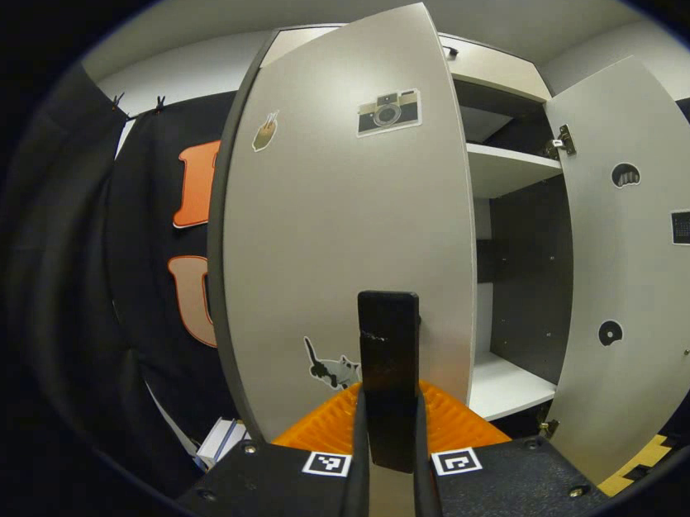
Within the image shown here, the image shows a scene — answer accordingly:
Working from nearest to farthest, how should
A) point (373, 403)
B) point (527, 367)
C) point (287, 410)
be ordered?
point (373, 403) < point (287, 410) < point (527, 367)

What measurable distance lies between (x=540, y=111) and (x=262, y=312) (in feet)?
0.870

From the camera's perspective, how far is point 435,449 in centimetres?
6.1

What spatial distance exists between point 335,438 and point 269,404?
3.81 inches

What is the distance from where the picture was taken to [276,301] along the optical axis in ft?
0.483

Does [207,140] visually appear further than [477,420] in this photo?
Yes

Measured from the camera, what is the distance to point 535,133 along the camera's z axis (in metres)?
0.154

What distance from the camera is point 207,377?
278 mm

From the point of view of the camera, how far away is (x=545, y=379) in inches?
6.13

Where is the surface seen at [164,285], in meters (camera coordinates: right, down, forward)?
(-0.226, 0.037, 0.270)

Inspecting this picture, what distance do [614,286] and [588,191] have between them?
0.075 metres

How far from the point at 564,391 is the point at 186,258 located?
39.8 centimetres

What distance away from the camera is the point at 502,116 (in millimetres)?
164

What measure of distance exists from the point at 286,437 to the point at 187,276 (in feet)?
0.845

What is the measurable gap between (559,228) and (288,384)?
9.11 inches

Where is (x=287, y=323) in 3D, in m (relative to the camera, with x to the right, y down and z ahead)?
(-0.033, 0.042, 0.145)

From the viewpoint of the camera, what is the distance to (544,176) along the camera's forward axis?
0.158 m

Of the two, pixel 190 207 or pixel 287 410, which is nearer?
pixel 287 410

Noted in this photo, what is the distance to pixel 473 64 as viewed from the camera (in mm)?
128

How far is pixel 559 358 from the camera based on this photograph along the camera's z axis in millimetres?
144

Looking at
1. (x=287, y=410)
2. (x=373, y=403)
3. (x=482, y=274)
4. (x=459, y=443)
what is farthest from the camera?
(x=482, y=274)

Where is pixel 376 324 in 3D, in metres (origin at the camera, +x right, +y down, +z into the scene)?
(0.013, 0.032, 0.108)

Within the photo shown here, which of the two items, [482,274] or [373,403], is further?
[482,274]
